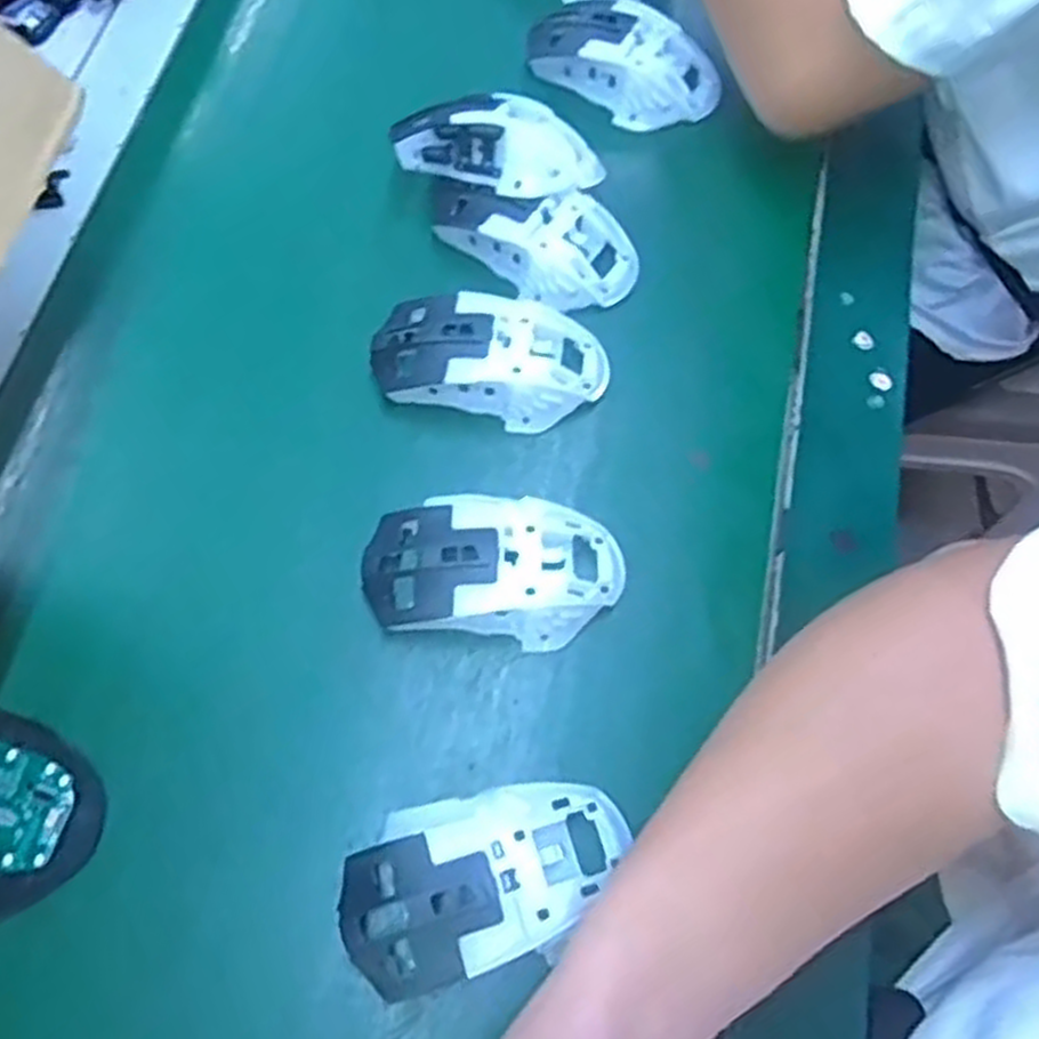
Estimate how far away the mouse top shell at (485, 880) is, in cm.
35.6
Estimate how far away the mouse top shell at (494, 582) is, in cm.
40.9
